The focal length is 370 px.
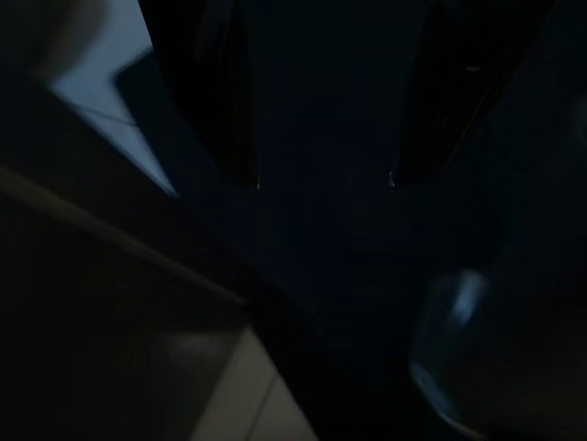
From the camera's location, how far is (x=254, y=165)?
0.102 meters

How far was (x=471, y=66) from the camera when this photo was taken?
0.224ft

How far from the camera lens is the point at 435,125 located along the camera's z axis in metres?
0.082

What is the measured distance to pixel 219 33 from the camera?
0.217ft

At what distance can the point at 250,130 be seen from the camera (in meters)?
0.094

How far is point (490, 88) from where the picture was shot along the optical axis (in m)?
0.071

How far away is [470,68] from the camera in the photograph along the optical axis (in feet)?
0.225
